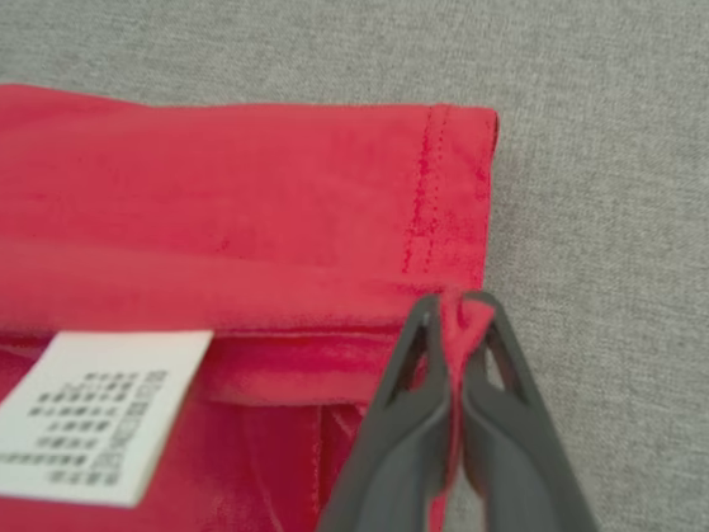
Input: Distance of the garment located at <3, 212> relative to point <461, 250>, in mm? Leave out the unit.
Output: 118
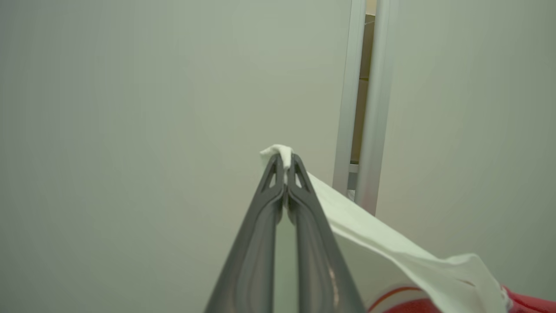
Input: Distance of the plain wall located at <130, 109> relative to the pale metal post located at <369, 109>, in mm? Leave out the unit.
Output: 418
